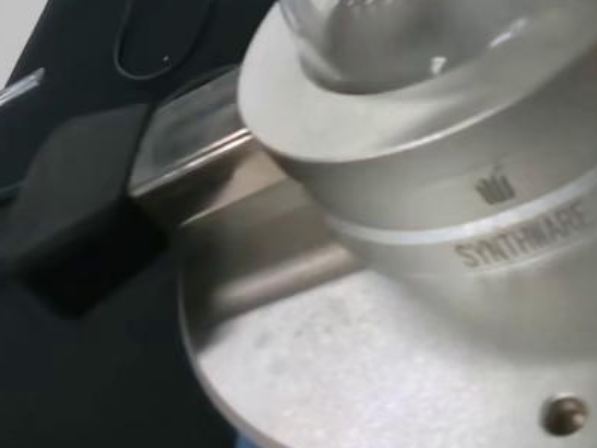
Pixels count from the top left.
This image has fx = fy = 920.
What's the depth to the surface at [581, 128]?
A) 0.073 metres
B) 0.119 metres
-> B)
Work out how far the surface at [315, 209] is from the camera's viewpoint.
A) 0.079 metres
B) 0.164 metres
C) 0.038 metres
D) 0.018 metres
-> B)
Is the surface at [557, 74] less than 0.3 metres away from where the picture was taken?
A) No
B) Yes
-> B)
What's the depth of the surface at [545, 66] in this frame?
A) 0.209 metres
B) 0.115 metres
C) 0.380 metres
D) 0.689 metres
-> B)
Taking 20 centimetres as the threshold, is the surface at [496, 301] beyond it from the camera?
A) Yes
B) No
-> B)
